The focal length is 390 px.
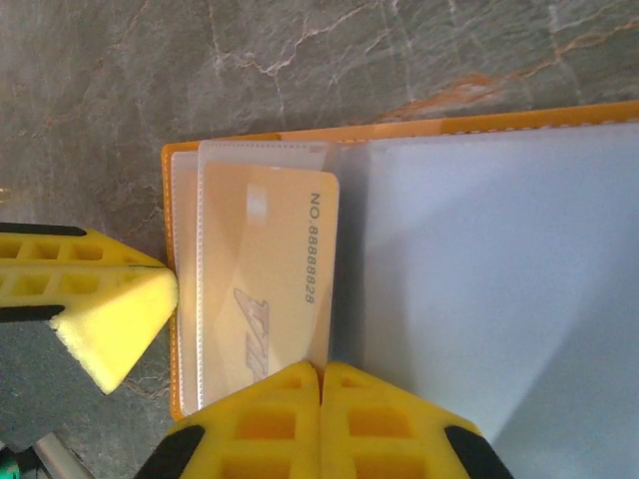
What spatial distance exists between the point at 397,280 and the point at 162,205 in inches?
4.12

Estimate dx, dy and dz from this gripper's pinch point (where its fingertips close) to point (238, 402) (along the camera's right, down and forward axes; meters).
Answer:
(-0.016, -0.005, -0.022)

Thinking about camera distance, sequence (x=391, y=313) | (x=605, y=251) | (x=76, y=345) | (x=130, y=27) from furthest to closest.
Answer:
(x=130, y=27) > (x=76, y=345) > (x=391, y=313) > (x=605, y=251)

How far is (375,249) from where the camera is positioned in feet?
0.293

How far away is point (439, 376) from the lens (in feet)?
0.268

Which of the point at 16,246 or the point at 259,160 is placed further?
the point at 16,246

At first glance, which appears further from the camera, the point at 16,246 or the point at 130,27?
the point at 130,27

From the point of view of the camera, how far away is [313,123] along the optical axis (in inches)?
4.15

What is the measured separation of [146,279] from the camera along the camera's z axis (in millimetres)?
127

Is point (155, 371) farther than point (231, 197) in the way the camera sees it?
Yes

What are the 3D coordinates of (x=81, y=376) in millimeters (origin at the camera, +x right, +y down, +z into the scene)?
(-72, 42, 116)

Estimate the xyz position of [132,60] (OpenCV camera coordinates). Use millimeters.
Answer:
(-79, -73, 160)

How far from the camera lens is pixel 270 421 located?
72mm

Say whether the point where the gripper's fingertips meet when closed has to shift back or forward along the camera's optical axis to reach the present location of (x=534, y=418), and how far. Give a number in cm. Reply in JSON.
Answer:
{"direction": "back", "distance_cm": 2.2}

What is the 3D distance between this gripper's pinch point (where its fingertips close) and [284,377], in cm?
1.5

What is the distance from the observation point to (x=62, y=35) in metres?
0.200

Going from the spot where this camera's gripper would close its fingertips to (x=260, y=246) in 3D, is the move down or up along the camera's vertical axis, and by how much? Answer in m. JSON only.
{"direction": "up", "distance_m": 0.032}

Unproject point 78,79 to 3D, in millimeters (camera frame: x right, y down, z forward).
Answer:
(-121, -78, 191)

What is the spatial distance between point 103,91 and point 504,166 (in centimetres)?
17.8

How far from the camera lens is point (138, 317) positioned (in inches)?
4.93

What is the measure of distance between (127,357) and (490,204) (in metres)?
0.117

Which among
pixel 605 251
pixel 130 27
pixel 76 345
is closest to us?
pixel 605 251

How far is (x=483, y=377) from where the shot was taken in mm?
76

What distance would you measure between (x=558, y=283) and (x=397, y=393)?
0.035m

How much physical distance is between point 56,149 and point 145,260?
127 millimetres

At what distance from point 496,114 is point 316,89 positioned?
0.048m

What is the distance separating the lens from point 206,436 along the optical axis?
0.061 meters
